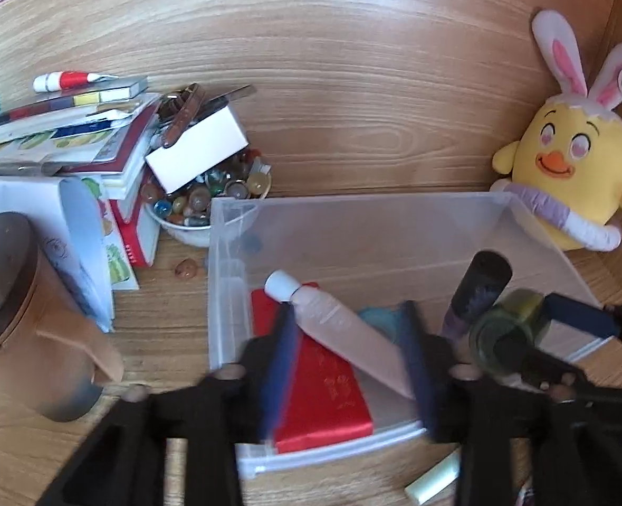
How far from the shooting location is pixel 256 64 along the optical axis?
0.797 feet

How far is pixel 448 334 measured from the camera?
0.212 metres

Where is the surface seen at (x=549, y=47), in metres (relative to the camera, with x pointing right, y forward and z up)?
(0.254, 0.226, 0.221)

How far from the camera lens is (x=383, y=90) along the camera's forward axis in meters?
0.279

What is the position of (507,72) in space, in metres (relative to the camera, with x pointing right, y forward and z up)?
(0.216, 0.272, 0.201)

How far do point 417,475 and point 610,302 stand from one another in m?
0.312

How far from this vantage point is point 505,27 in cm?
23.0

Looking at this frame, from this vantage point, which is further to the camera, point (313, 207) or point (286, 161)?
point (286, 161)

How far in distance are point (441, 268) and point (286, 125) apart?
20.0 cm

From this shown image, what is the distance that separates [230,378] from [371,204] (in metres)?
0.177

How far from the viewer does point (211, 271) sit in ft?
0.549

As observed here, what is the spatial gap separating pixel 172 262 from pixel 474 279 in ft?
0.775

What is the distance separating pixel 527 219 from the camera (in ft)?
0.774

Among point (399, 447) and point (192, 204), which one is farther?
point (192, 204)

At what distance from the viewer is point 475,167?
1.210ft

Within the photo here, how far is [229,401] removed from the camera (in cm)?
7.0

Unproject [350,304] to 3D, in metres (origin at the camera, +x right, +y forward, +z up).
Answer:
(0.030, 0.253, -0.041)

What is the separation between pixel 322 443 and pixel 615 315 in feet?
0.620

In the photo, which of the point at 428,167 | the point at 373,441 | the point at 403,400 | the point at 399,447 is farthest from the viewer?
the point at 428,167

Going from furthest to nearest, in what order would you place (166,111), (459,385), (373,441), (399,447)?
(166,111)
(399,447)
(373,441)
(459,385)

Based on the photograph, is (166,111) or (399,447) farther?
(166,111)

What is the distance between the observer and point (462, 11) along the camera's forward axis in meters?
0.219

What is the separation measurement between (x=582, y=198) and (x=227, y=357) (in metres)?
0.332
